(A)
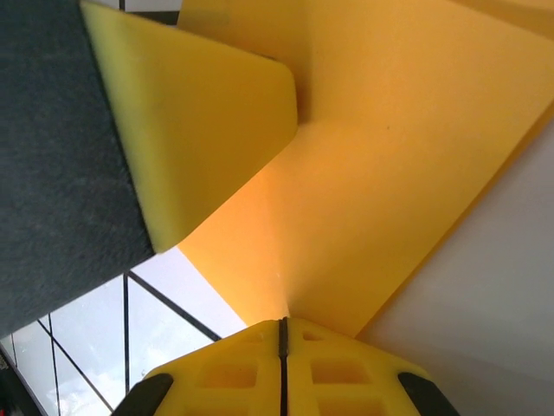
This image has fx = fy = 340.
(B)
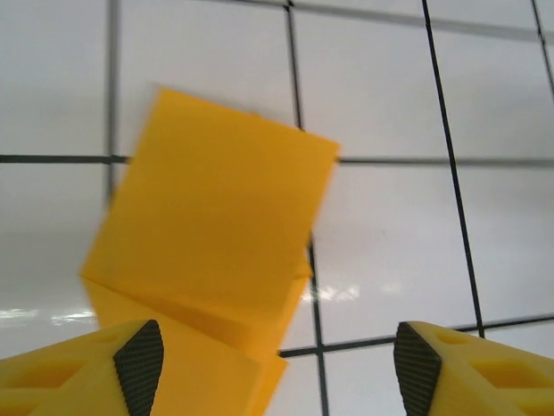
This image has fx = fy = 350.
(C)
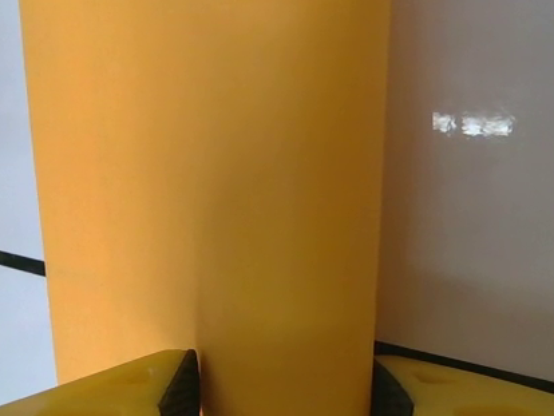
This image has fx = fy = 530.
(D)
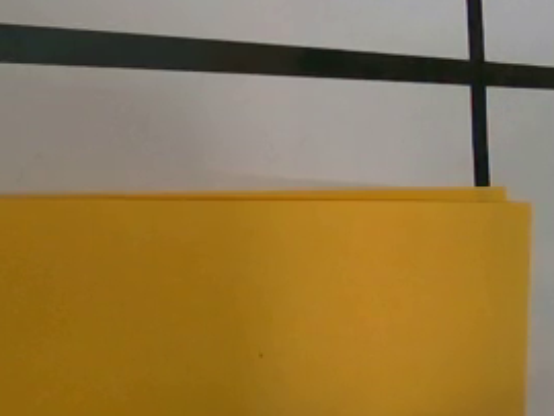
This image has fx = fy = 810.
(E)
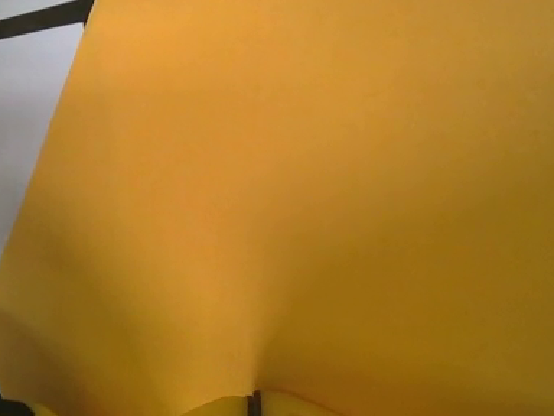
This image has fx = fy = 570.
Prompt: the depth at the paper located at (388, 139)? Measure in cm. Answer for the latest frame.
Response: 7.2 cm

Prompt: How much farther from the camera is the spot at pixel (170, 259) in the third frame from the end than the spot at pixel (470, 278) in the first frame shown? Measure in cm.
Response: 2.9 cm

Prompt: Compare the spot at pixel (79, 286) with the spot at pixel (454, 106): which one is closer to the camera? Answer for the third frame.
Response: the spot at pixel (454, 106)

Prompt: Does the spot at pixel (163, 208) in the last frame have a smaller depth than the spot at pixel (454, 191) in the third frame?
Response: no

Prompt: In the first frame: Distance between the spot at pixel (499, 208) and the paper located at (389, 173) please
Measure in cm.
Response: 2.0 cm

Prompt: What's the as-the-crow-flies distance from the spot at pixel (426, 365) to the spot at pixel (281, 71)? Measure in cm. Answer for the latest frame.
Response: 4.4 cm

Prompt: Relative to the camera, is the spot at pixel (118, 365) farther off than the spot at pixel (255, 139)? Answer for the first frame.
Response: yes

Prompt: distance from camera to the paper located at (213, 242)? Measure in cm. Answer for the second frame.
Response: 15.9 cm

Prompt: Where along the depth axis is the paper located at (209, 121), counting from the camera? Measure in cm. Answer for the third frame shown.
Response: 8.1 cm

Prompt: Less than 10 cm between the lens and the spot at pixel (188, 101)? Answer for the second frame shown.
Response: no

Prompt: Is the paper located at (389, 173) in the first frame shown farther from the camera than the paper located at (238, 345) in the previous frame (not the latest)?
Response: no

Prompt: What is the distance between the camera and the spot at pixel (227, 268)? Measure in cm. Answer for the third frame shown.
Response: 8.6 cm

